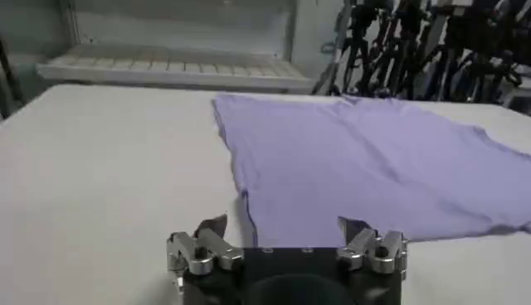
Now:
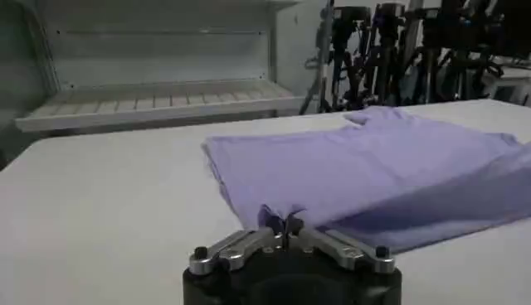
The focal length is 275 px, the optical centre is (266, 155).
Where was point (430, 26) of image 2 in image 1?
[455, 25]
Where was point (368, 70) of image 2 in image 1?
[384, 61]
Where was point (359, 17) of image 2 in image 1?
[382, 6]
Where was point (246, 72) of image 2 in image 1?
[262, 48]
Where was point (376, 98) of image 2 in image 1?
[387, 91]
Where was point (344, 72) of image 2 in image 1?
[359, 60]
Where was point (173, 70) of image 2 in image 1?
[191, 36]
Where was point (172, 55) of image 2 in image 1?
[191, 22]
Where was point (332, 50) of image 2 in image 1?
[350, 36]
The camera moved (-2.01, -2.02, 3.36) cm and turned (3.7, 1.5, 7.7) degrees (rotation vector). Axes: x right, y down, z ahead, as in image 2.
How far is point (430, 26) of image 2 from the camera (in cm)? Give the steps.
Match in image 1: (455, 25)
Lens distortion: small
Without the rotation = (455, 25) rotated by (-3.7, -1.5, -7.7) degrees = (422, 26)
Parallax in x = 422 − 430 = -8 px, too small to triangulate
Depth ≈ 132.1 cm
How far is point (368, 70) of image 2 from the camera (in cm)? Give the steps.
Match in image 1: (384, 61)
Lens distortion: small
Without the rotation = (384, 61) rotated by (-3.7, -1.5, -7.7) degrees = (361, 67)
Parallax in x = 361 − 368 = -7 px, too small to triangulate
Depth ≈ 124.8 cm
